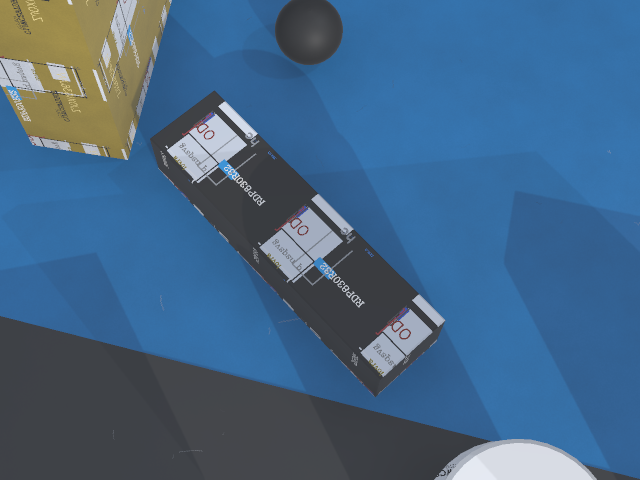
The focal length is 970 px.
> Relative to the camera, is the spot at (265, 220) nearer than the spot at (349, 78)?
Yes
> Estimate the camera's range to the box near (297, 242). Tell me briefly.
Seen from the camera, the box near (297, 242) lies at a depth of 495 mm.
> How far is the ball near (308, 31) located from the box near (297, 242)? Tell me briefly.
Between the ball near (308, 31) and the box near (297, 242), the distance is 130 mm.
